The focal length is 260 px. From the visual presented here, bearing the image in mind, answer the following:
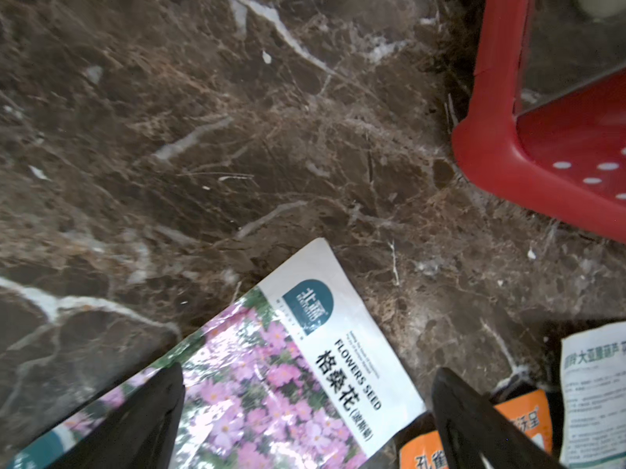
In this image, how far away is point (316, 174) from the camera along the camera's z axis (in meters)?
0.147

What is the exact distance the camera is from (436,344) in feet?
0.548

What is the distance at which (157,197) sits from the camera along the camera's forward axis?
0.416 ft

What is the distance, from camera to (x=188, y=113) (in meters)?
0.130

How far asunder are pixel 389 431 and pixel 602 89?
0.173m

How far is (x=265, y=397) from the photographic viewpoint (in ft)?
0.445

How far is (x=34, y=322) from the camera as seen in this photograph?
4.48 inches

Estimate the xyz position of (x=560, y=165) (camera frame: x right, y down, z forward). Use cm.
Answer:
(11.6, -3.1, 12.8)

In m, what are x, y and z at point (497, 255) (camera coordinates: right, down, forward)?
(0.121, 0.013, 0.178)

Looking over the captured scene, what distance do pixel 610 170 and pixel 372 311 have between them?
4.86 inches

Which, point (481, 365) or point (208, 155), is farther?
point (481, 365)

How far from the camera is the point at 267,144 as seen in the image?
0.140 meters

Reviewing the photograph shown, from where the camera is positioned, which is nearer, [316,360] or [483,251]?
[316,360]

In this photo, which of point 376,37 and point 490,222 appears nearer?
point 376,37

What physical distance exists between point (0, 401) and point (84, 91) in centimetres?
13.6

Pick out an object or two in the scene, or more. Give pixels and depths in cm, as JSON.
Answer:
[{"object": "orange-back packet", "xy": [528, 406], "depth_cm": 17.5}, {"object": "purple-flower packet", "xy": [277, 366], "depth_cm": 13.7}]

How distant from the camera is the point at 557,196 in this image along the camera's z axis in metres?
0.147

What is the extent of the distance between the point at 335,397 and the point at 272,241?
86 mm
